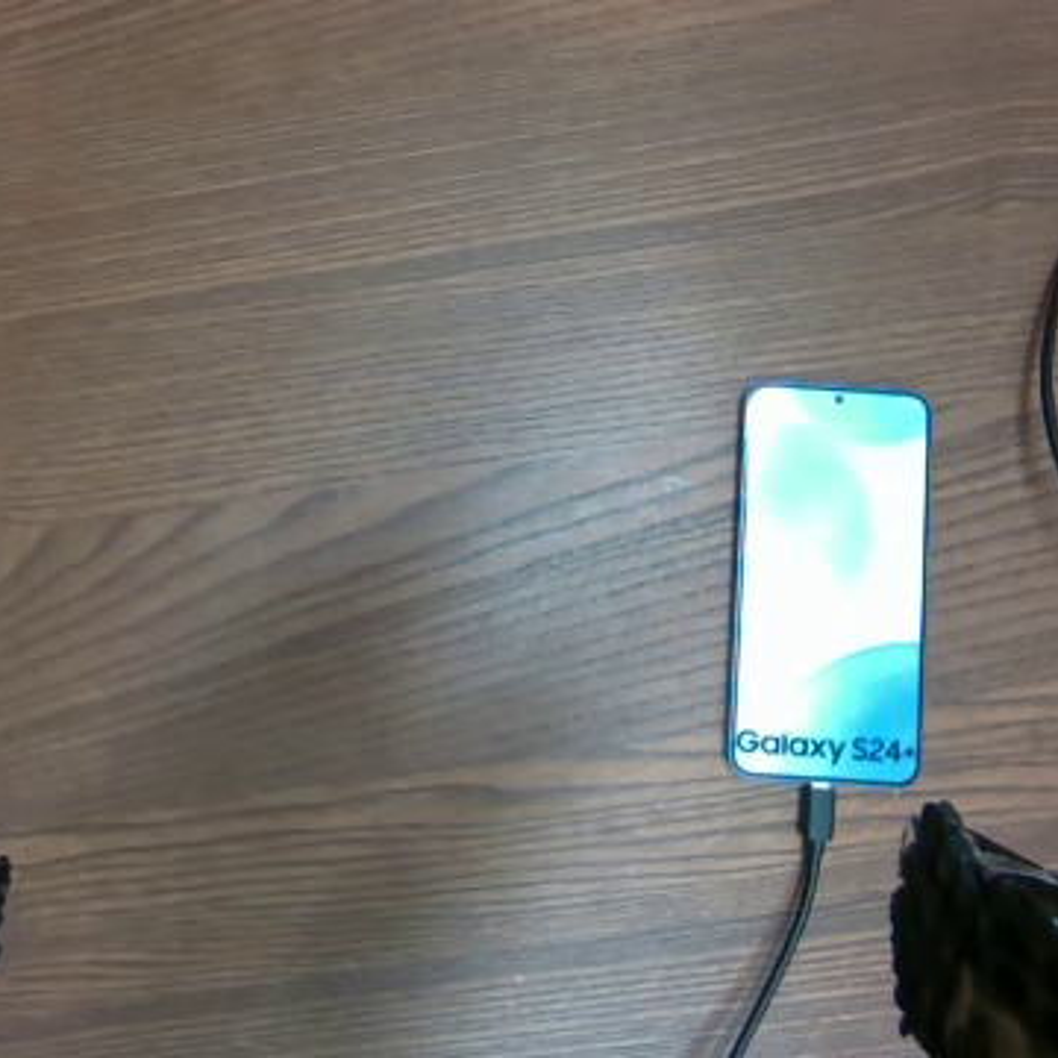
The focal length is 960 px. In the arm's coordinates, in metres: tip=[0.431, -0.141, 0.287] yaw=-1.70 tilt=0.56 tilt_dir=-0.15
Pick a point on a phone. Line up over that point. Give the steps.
Phone: at (839, 442)
Going straight down, the gripper lands at: (444, 692)
Offset right in the picture ≈ 0.158 m
Offset up in the picture ≈ 0.102 m
Picture right, in the arm's axes = (cos(yaw), sin(yaw)) = (cos(-1.70), sin(-1.70)) = (-0.129, -0.992)
Picture up, in the arm's axes = (-sin(yaw), cos(yaw)) = (0.992, -0.129)
Move = offset right × picture right + offset up × picture up = 0.158 × (-0.129, -0.992) + 0.102 × (0.992, -0.129) = (0.081, -0.170) m
New position = tip + move = (0.431, -0.141) + (0.081, -0.170) = (0.512, -0.311) m
Length of the move = √(0.081² + (-0.170)²) = 0.188 m
Lined up before moving (within 0.02 m)? 0.188 ≥ 0.02, so no
